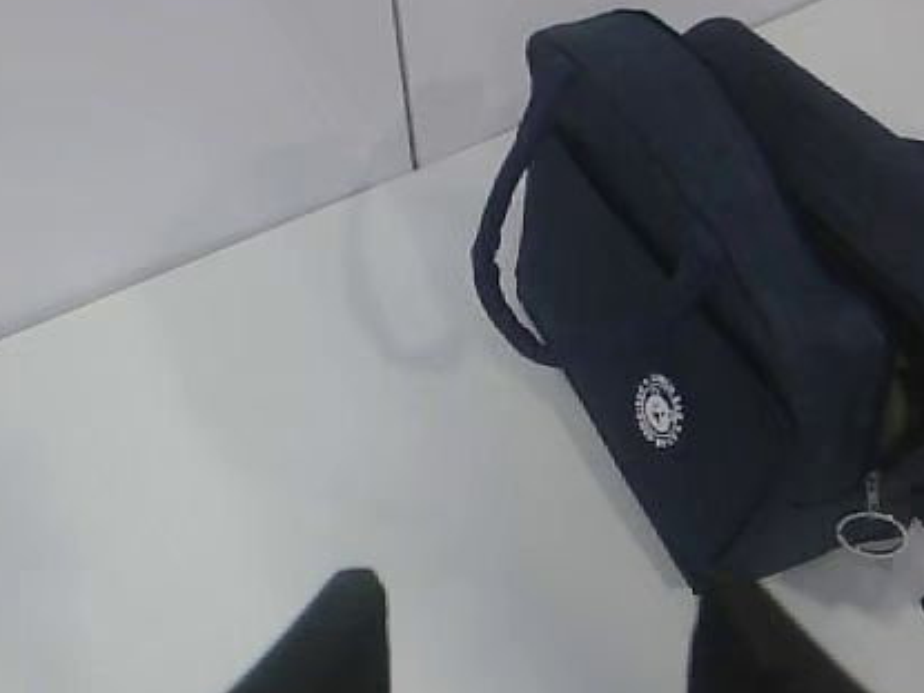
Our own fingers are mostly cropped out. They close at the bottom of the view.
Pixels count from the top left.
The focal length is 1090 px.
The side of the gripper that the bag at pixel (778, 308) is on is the right.
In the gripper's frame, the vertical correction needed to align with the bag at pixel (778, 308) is 5 centimetres down.
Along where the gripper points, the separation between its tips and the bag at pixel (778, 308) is 27 centimetres.
